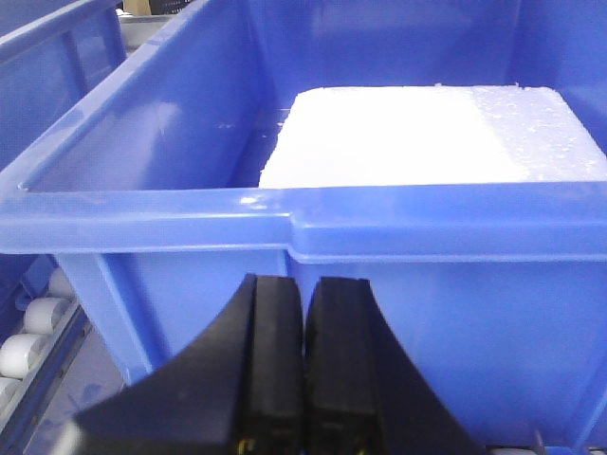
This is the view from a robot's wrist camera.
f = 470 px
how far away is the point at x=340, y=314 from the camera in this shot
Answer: 99 mm.
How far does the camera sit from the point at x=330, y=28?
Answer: 554 mm.
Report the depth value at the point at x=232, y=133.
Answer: 484 mm.
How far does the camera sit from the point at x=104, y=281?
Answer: 191 mm.
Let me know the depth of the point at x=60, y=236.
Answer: 160 mm.
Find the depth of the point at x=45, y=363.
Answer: 312 mm.
